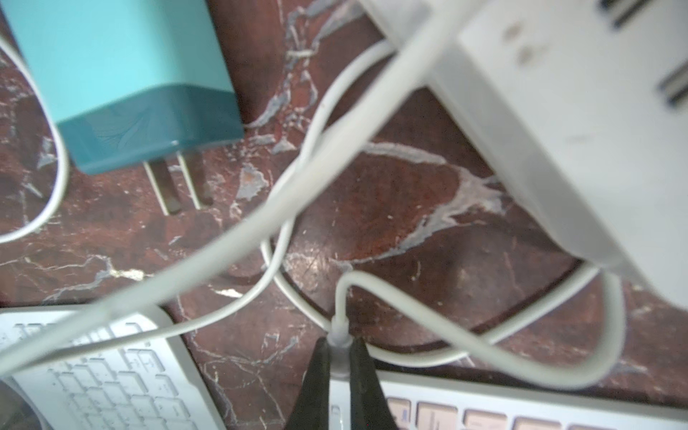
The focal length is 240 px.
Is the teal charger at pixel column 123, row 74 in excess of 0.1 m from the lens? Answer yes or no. no
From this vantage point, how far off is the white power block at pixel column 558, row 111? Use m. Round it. 0.04 m
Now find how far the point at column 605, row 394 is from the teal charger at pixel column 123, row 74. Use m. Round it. 0.17 m
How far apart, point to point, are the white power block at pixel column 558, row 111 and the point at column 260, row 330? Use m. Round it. 0.12 m
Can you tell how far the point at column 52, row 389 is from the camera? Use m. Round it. 0.16 m
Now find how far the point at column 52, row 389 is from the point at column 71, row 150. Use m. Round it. 0.19 m
